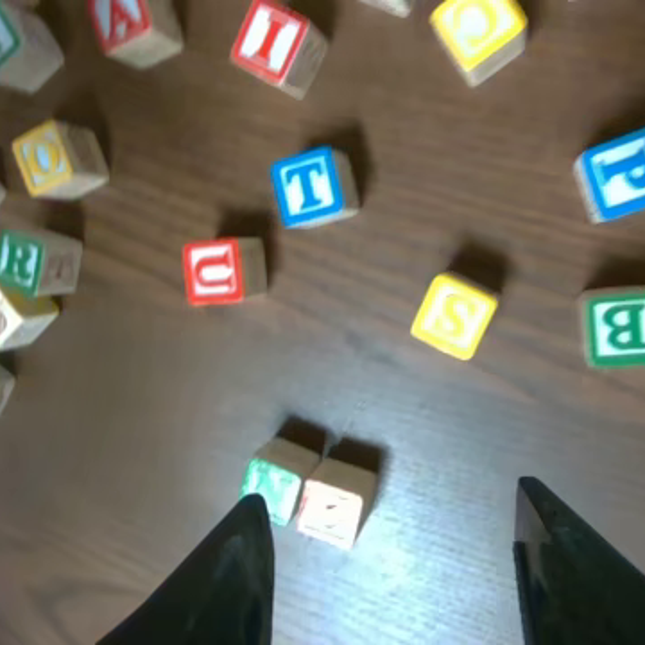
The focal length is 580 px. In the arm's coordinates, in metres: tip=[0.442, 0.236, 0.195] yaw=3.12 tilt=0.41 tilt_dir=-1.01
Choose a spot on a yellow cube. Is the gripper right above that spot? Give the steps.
Yellow cube: at (450, 323)
Where the gripper would land: (473, 357)
Offset right in the picture ≈ -0.008 m
Offset up in the picture ≈ 0.020 m
Picture right, in the arm's axes = (cos(yaw), sin(yaw)) = (cos(3.12), sin(3.12)) = (-1.000, 0.022)
Picture up, in the arm's axes = (-sin(yaw), cos(yaw)) = (-0.022, -1.000)
Move = offset right · picture right + offset up · picture up = -0.008 · (-1.000, 0.022) + 0.020 · (-0.022, -1.000) = (0.008, -0.020) m
Goal = tip + move = (0.442, 0.236) + (0.008, -0.020) = (0.450, 0.216) m
Length of the move = √(0.008² + (-0.020)²) = 0.022 m
Lined up (within 0.02 m)? 0.022 ≥ 0.02, so no
